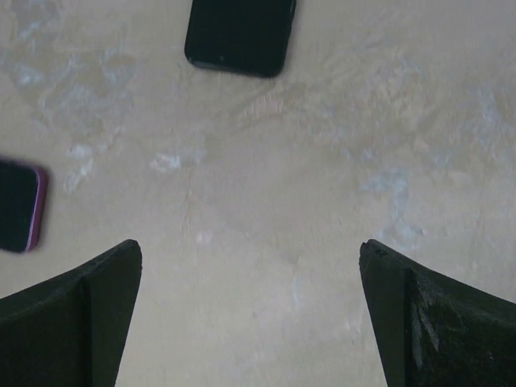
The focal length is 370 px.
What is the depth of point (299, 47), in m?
0.257
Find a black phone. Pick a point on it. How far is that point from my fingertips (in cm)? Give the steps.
Where the fingertips would meet: pixel (250, 248), depth ≈ 15.0 cm
Black phone: pixel (238, 29), depth ≈ 25.4 cm
Ahead = object depth - fingertip depth = 25.4 - 15.0 = 10.4 cm
Right of the fingertips ≈ -0.9 cm
Down from the fingertips ≈ -14.0 cm
Total distance = sqrt(ahead^2 + right^2 + down^2) = sqrt(10.4^2 + (-0.9)^2 + (-14.0)^2) = 17.5 cm
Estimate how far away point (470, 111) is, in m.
0.246
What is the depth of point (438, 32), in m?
0.244
